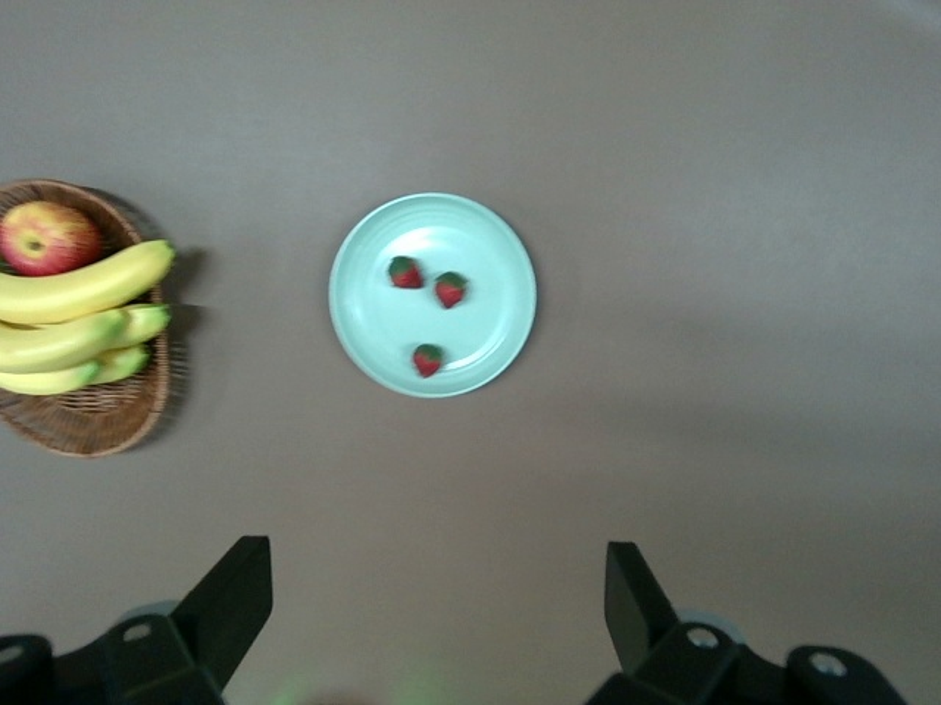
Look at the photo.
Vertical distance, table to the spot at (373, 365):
1.8 centimeters.
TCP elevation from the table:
43.1 centimeters.
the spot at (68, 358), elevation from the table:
9.5 centimeters.
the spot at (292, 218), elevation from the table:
0.0 centimeters.
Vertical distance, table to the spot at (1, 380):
8.3 centimeters.
